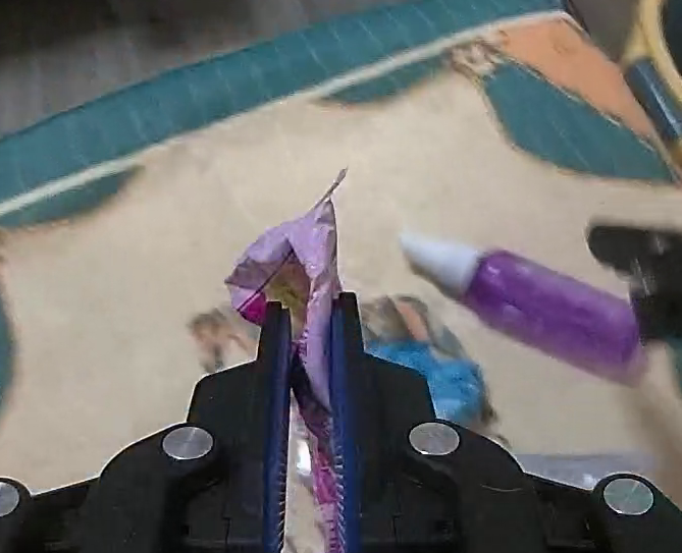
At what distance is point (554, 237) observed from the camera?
32.2cm

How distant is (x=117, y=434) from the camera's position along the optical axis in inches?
10.80

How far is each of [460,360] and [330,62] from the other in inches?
7.40

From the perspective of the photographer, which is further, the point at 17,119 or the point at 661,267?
the point at 17,119

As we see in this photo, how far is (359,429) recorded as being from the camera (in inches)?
3.32

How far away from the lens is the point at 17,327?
0.950 ft

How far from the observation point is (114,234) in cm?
31.3

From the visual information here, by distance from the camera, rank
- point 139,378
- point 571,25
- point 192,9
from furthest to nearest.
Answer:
point 192,9 > point 571,25 > point 139,378

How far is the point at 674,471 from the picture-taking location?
0.879 ft

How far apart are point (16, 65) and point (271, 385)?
0.725 meters

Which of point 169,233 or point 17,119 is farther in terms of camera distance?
point 17,119

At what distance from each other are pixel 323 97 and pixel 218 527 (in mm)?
306

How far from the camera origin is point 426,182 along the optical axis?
13.20 inches

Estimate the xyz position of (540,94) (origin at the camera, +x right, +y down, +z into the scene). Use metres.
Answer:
(0.123, -0.108, 0.359)

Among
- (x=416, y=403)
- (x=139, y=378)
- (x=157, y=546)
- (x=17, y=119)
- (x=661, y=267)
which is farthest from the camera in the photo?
(x=17, y=119)

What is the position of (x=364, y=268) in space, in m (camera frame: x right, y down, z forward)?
(0.012, -0.004, 0.316)

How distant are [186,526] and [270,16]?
2.344 ft

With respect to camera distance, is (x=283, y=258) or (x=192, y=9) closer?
(x=283, y=258)

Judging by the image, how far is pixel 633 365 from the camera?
29.2 centimetres

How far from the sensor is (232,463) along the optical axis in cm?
8.2

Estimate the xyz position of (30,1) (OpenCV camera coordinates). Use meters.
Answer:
(-0.416, -0.352, 0.701)

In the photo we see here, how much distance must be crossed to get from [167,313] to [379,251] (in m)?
0.111

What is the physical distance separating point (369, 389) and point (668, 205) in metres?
0.301
